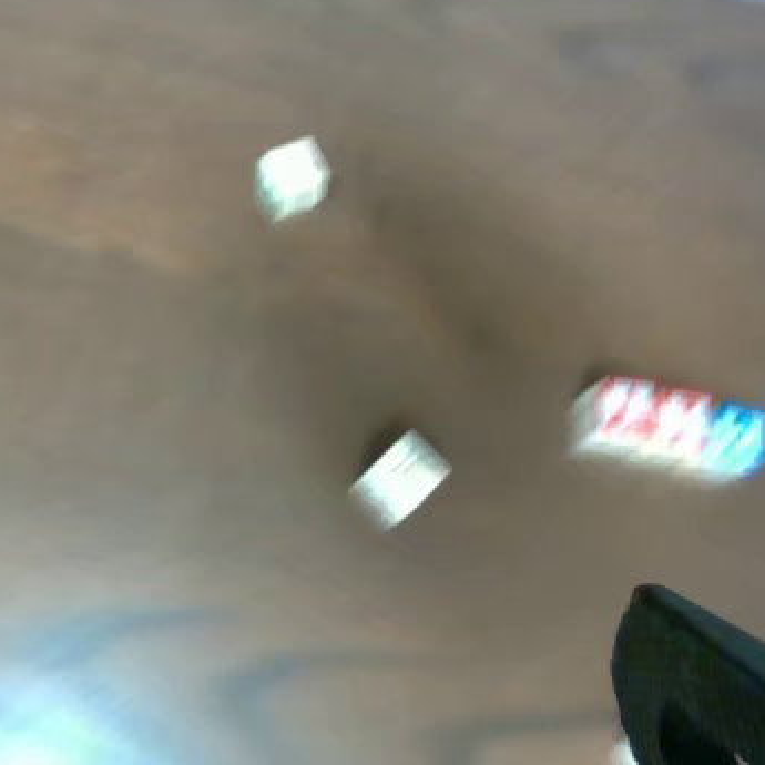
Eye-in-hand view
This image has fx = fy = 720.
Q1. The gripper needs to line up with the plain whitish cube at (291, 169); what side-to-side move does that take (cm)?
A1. 0.6 cm to the right.

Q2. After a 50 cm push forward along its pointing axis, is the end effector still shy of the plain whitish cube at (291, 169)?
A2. No.

